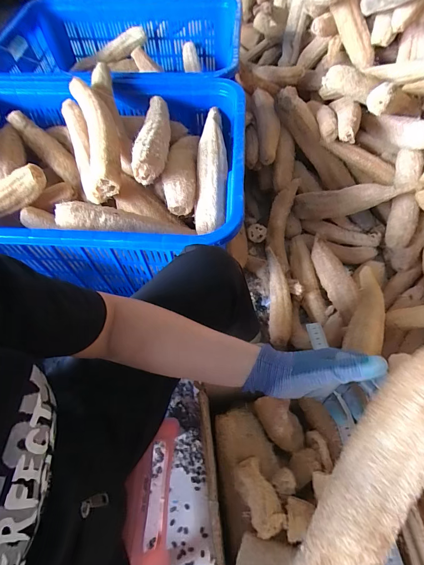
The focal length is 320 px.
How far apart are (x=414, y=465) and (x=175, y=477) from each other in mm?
603

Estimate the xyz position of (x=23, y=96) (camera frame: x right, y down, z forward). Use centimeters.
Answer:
(-56.4, -55.7, 94.5)

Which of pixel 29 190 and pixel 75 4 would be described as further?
pixel 75 4

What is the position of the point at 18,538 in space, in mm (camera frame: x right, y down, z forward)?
(-144, 191, 235)

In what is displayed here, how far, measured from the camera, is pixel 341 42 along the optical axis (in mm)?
1078

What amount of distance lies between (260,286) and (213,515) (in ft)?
2.047

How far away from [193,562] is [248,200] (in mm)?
1039

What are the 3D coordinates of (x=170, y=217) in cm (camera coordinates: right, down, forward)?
(-10.4, -16.1, 78.5)

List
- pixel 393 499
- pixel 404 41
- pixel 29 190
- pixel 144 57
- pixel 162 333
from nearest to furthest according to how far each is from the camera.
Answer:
pixel 393 499, pixel 162 333, pixel 29 190, pixel 404 41, pixel 144 57

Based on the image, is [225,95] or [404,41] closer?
[225,95]

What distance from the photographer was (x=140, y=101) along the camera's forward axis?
0.898 m

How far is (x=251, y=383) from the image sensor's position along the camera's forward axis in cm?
37.3

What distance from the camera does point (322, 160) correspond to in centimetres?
106.9

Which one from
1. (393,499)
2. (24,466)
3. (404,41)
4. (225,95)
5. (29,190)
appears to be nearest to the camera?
(24,466)

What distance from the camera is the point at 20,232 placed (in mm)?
614

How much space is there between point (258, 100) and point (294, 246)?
0.532 meters

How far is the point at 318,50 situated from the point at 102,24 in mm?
845

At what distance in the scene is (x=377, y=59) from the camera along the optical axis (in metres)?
1.072

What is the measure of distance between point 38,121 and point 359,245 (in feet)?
3.551

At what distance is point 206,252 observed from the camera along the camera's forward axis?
0.502 metres

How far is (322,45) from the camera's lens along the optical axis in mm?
1135

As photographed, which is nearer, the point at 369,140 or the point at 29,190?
the point at 29,190

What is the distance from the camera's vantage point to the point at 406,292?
905 millimetres
